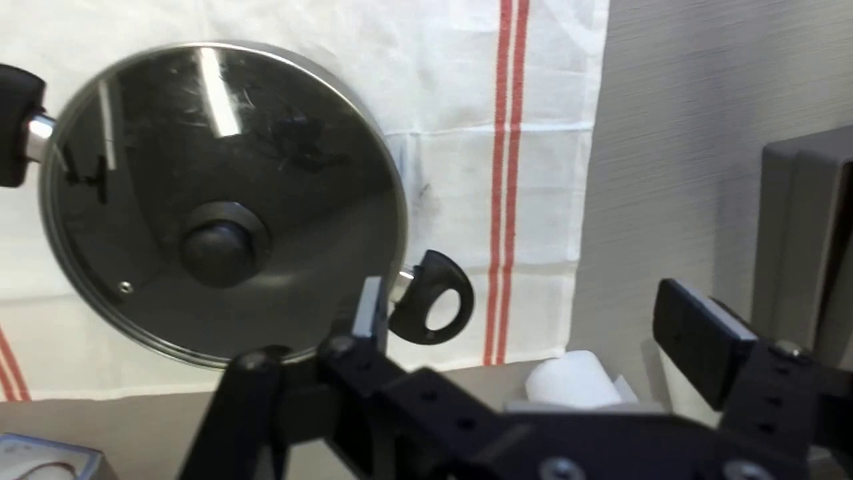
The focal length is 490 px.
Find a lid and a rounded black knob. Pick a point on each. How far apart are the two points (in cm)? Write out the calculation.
Lid: at (223, 205), depth ≈ 31.9 cm
Rounded black knob: at (217, 251), depth ≈ 30.3 cm
Gap across the image ≈ 2.9 cm
Depth gap = 31.9 - 30.3 = 1.6 cm
Total distance = √(gap across the image² + depth gap²) = √(2.9² + 1.6²) = 3.3 cm
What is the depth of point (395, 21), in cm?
40.0
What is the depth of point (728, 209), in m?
0.49
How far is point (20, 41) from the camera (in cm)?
37.8
